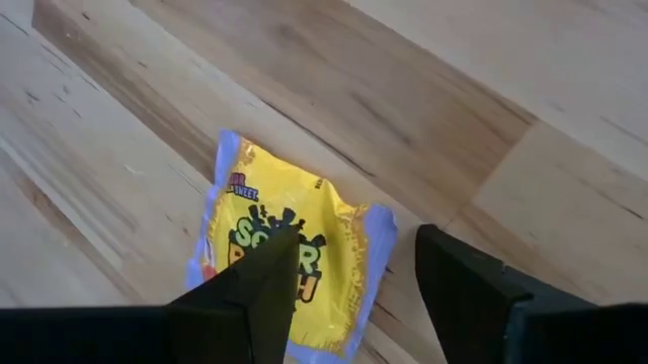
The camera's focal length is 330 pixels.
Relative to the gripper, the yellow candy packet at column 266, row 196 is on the left.
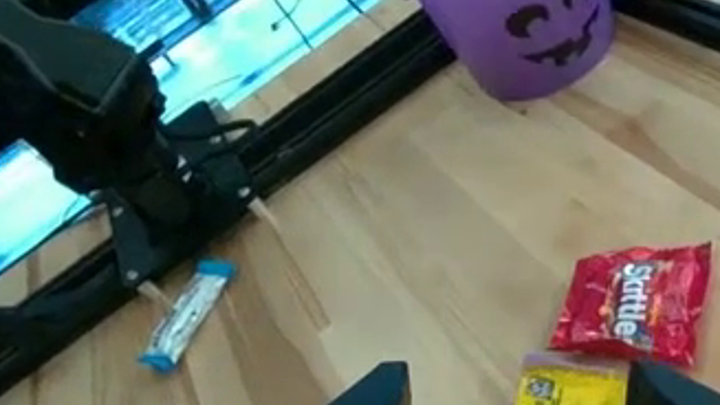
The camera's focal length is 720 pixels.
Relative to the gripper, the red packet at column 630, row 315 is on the right.
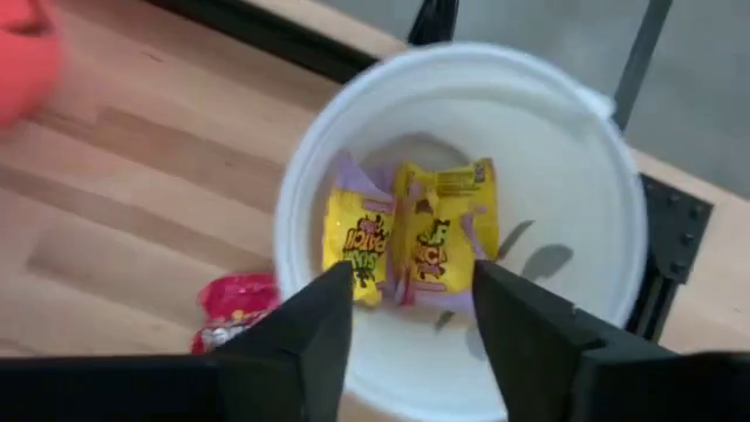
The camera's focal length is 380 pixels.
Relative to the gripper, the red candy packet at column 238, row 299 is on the left.
